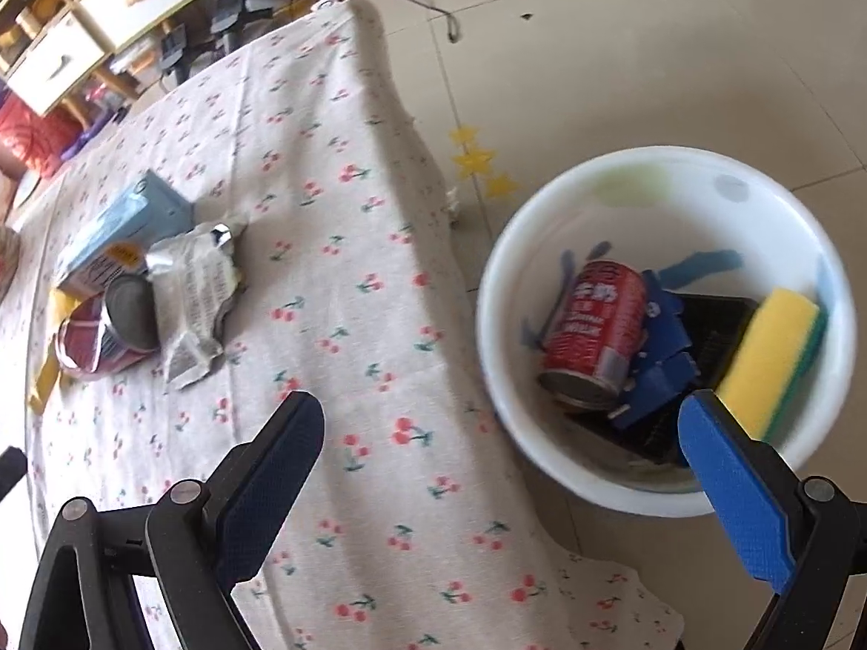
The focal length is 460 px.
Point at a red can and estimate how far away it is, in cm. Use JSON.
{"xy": [596, 337], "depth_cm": 25.8}
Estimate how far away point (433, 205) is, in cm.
28.0
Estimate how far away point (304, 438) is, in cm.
9.6
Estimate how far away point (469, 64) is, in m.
0.72
